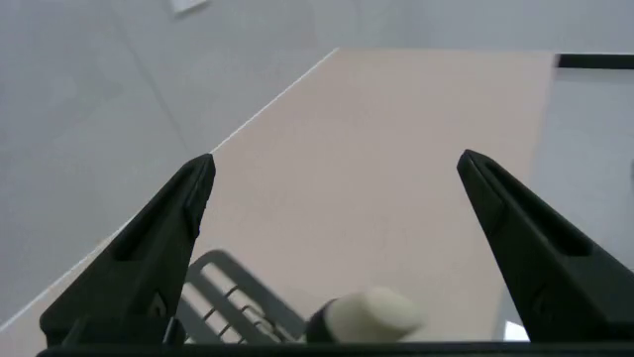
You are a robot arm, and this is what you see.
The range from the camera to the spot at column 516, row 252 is 94 mm.
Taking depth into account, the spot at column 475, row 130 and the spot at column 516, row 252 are 597 mm apart.
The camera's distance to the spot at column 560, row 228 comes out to 87 mm.
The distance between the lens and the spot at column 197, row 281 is 202 mm.
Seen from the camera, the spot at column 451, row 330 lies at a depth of 344 mm.
